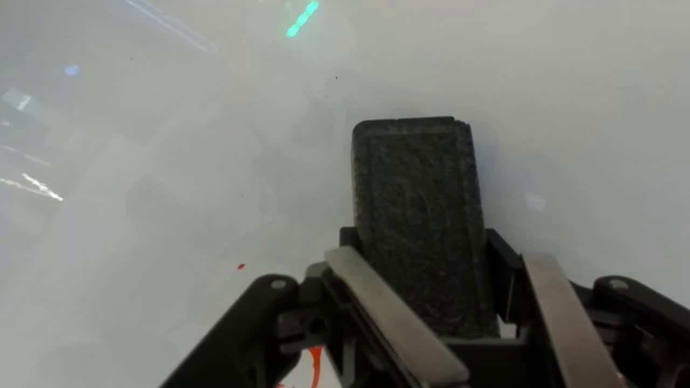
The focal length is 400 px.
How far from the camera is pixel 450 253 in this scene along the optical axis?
148 mm

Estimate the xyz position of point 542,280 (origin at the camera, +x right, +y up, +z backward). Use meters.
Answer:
(0.056, -0.024, -0.112)

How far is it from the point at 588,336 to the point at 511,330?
8.0cm

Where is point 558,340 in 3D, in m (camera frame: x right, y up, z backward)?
(0.046, -0.031, -0.085)

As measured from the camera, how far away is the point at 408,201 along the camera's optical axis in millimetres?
151

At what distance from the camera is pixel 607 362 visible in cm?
7.6

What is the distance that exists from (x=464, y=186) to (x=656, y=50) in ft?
0.445

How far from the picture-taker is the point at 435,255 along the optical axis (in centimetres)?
14.8

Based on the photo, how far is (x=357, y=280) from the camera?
0.359ft

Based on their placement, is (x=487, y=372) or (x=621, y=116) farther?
(x=621, y=116)

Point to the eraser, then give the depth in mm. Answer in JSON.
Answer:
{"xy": [418, 189], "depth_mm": 153}

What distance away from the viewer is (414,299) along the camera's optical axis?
14.4cm

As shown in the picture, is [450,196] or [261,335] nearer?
[261,335]

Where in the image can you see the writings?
[316,366]

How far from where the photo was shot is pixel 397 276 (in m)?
0.146

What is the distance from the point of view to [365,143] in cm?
15.9

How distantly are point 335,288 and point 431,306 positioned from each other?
48mm

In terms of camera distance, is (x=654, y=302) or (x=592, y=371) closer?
(x=592, y=371)

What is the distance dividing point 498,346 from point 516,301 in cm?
4.5
